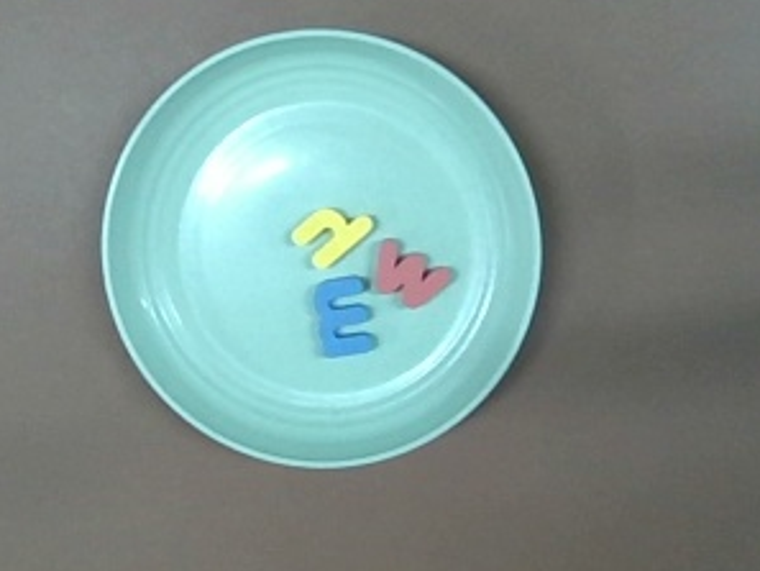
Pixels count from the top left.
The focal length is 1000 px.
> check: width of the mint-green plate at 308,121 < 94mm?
No
